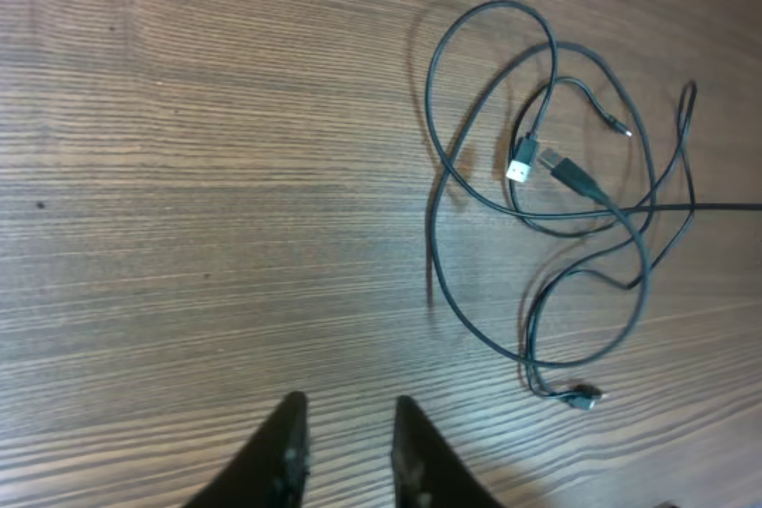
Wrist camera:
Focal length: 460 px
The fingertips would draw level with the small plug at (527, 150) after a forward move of 261 mm.
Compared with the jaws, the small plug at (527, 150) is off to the right.
